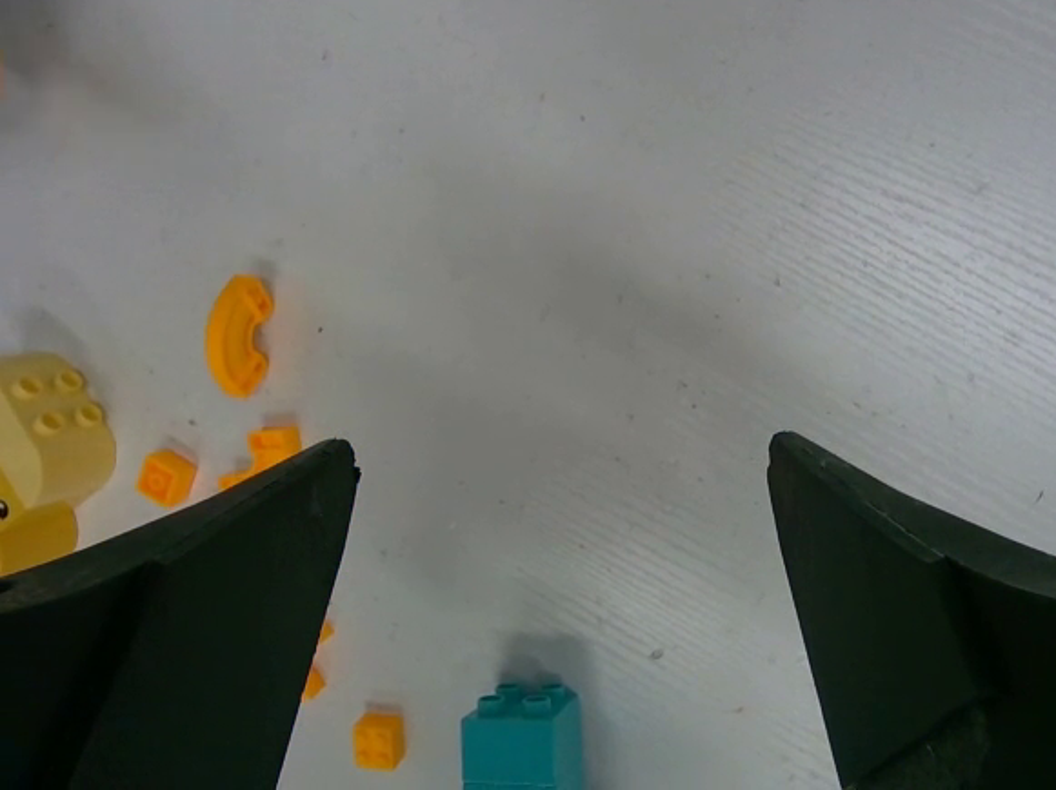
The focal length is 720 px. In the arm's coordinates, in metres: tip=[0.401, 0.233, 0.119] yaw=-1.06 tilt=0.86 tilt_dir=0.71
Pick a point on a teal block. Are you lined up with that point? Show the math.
Teal block: pixel (522, 734)
Going straight down, the gripper lands at: (632, 406)
Error right in the image: about -0.031 m
Error up in the image: about -0.101 m
Image right, in the arm's axes = (cos(yaw), sin(yaw)) = (cos(-1.06), sin(-1.06)) = (0.489, -0.872)
Image up, in the arm's axes = (-sin(yaw), cos(yaw)) = (0.872, 0.489)
Move = error right * image right + error up * image up = -0.031 * (0.489, -0.872) + (-0.101) * (0.872, 0.489) = (-0.103, -0.022) m
Goal = tip + move = (0.401, 0.233) + (-0.103, -0.022) = (0.298, 0.211) m
Length of the move = sqrt((-0.103)^2 + (-0.022)^2) = 0.105 m
Lined up (within 0.02 m)? 0.105 >= 0.02, so no
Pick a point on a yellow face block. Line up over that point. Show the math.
Yellow face block: pixel (377, 734)
Going straight down, the gripper lands at: (632, 406)
Error right in the image: about -0.097 m
Error up in the image: about -0.123 m
Image right, in the arm's axes = (cos(yaw), sin(yaw)) = (cos(-1.06), sin(-1.06)) = (0.489, -0.872)
Image up, in the arm's axes = (-sin(yaw), cos(yaw)) = (0.872, 0.489)
Move = error right * image right + error up * image up = -0.097 * (0.489, -0.872) + (-0.123) * (0.872, 0.489) = (-0.155, 0.024) m
Goal = tip + move = (0.401, 0.233) + (-0.155, 0.024) = (0.246, 0.257) m
Length of the move = sqrt((-0.155)^2 + 0.024^2) = 0.157 m
Lined up to begin with (within 0.02 m)? 0.157 >= 0.02, so no
